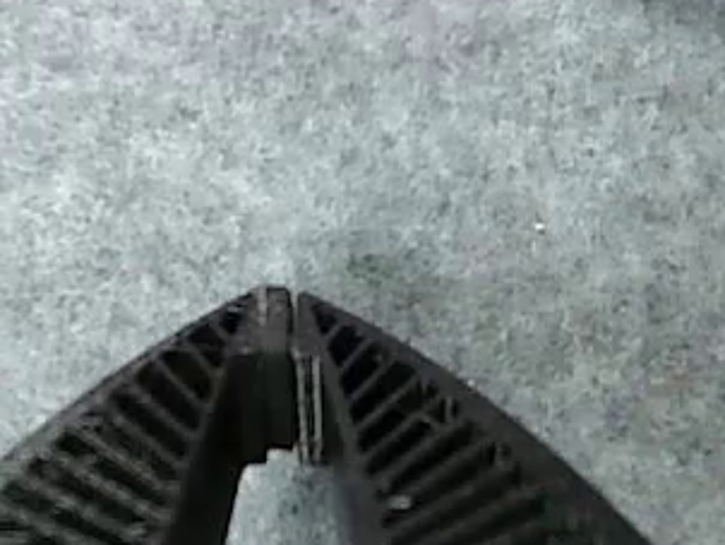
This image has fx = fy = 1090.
Along the camera's viewing axis, the spot at pixel x=270, y=471 is 14 centimetres out.
Measured from the camera, the spot at pixel x=250, y=267 is 13 centimetres away.
From where the picture was taken, the spot at pixel x=66, y=248 is about 14 centimetres away.
The camera is separated from the spot at pixel x=632, y=44 by 13 centimetres.
The distance separating the spot at pixel x=270, y=471 and the spot at pixel x=32, y=303 is roughly 4 centimetres.
The camera sees the spot at pixel x=526, y=282 at a depth of 13 centimetres.
